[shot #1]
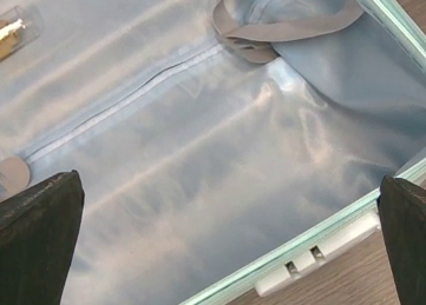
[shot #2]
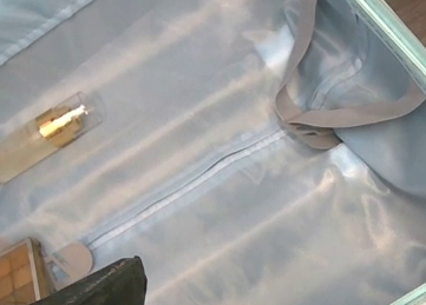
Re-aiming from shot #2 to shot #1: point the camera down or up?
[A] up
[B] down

B

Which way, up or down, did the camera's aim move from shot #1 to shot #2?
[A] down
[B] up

B

